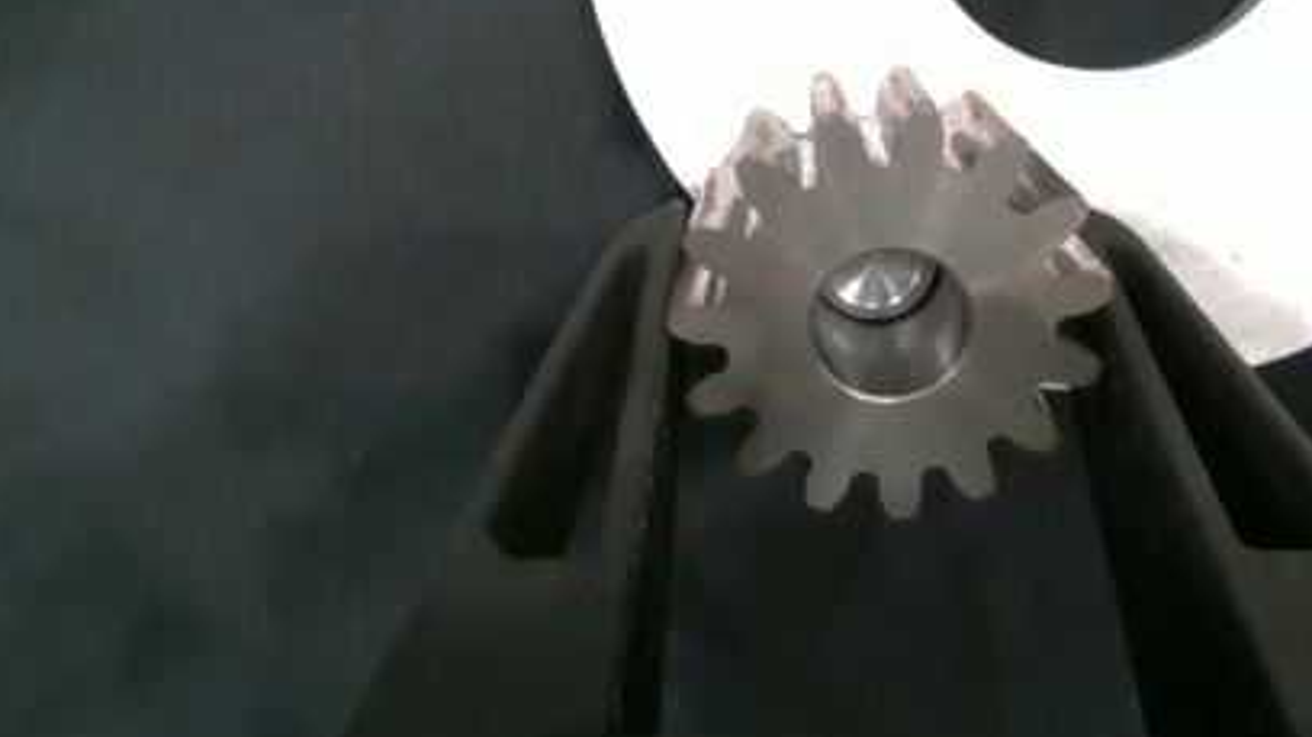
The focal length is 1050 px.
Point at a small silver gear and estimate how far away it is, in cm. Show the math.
Pixel: (895, 304)
Endpoints: (731, 154), (1022, 446)
Size in the image = sqrt((1022 - 731)**2 + (446 - 154)**2) = 412 px
Real size ~ 4.1 cm
Depth = focal length * real size / size in the image = 1050 * 4.1 / 412 = 10.4 cm
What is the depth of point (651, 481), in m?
0.085
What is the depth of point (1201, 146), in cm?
13.3
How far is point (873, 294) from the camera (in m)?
0.112
